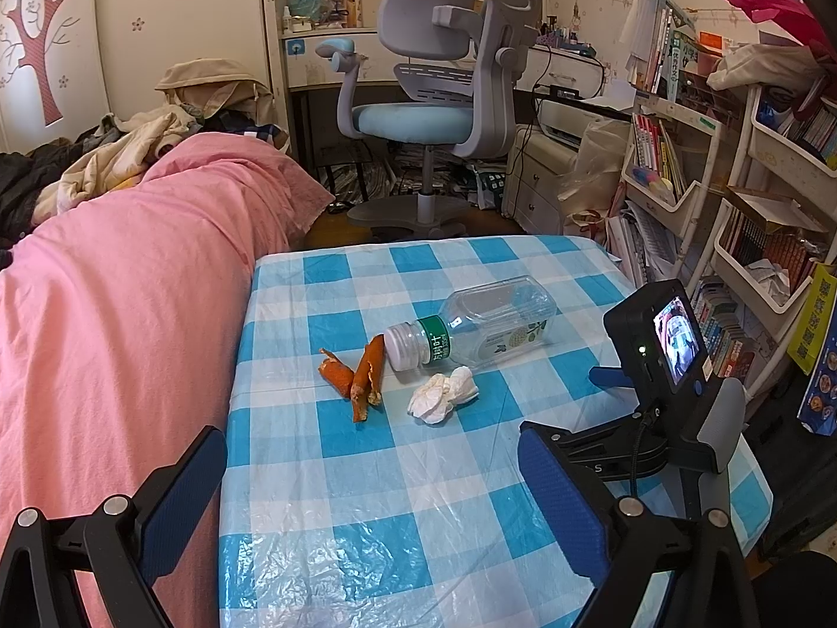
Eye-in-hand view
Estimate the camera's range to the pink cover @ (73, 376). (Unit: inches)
Approx. 9.5 inches.

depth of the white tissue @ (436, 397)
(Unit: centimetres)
Approx. 27.0 centimetres.

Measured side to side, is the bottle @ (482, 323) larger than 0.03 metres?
Yes.

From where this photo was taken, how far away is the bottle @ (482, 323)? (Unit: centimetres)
Approx. 28.8 centimetres.

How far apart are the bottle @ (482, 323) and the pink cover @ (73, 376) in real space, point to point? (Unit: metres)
Approx. 0.363 metres.

